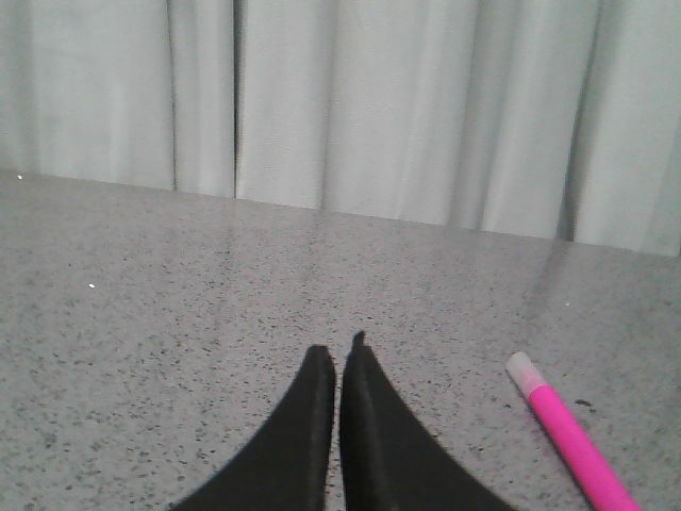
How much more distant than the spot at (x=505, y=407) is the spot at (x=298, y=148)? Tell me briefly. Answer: It's 30.8 cm deeper.
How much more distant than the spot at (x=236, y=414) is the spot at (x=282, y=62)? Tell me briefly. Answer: It's 30.4 cm deeper.
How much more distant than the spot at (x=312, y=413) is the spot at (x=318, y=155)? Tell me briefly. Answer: It's 53.8 cm deeper.
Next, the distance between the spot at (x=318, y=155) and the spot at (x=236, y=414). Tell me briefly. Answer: I'd say 40.1 cm.
